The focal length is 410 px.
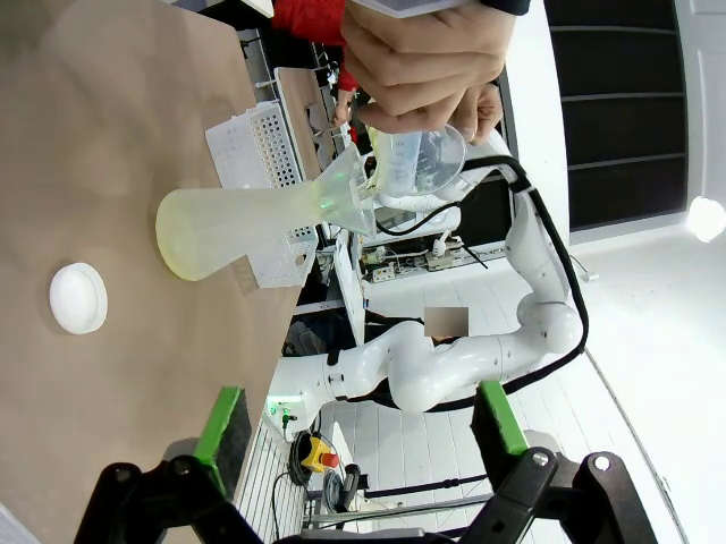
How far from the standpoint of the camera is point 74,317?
245 mm

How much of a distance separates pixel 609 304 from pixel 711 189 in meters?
2.498

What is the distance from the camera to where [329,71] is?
139.91 inches

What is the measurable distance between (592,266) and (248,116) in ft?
15.484

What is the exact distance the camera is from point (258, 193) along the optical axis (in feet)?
1.314

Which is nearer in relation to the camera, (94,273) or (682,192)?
(94,273)

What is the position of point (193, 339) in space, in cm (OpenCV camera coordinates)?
(-18.5, 6.6, 42.4)

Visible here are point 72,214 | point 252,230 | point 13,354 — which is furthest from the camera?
point 252,230

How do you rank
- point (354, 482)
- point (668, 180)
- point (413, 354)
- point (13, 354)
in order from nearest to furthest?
point (13, 354) → point (413, 354) → point (354, 482) → point (668, 180)

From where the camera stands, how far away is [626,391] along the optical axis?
2.778m

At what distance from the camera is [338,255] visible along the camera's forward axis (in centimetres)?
205.2

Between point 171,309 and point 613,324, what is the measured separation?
4051 millimetres

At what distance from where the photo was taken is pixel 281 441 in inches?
35.71

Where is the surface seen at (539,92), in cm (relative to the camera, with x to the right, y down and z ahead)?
(189.4, -199.1, 377.3)

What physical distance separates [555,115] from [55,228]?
4668 millimetres

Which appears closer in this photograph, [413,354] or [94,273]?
[94,273]

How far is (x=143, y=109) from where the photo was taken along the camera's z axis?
15.10 inches

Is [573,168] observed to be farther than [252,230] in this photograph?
Yes

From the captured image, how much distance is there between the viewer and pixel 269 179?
0.567 m

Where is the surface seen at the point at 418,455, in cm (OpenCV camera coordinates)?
(44.2, 136.5, 297.9)

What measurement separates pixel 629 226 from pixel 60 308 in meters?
5.785

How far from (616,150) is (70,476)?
5.378 m

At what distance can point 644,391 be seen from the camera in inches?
106.62
